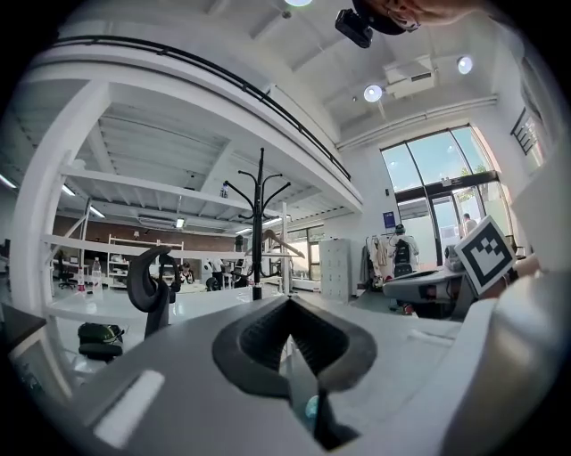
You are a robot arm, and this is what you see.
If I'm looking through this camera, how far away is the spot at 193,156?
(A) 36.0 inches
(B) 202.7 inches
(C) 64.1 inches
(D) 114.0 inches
(C) 64.1 inches
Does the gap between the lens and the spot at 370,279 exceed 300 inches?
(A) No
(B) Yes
(A) No
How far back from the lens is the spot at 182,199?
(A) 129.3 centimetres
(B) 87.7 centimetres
(B) 87.7 centimetres
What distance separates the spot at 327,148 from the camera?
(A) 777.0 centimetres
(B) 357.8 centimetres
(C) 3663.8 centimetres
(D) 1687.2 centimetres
(B) 357.8 centimetres
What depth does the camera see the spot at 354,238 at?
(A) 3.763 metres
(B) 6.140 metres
(A) 3.763 metres
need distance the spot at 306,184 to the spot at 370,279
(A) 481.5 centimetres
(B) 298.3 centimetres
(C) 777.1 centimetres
(B) 298.3 centimetres
